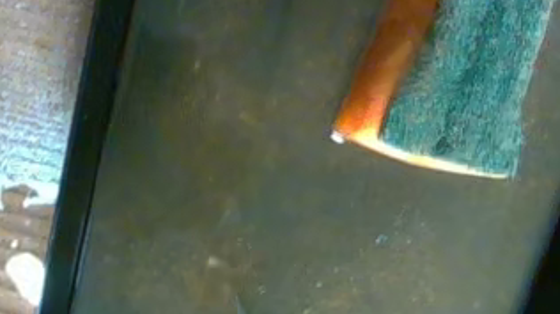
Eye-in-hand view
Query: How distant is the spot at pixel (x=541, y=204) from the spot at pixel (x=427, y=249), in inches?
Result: roughly 1.8 inches
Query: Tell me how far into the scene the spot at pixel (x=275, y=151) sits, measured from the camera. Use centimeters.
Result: roughly 20.4 centimeters
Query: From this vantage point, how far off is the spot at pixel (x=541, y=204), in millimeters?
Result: roughly 229 millimeters
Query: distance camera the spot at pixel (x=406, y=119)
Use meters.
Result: roughly 0.182 meters
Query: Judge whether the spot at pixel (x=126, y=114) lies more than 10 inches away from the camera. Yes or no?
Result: no
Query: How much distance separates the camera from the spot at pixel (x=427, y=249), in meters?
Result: roughly 0.223 meters
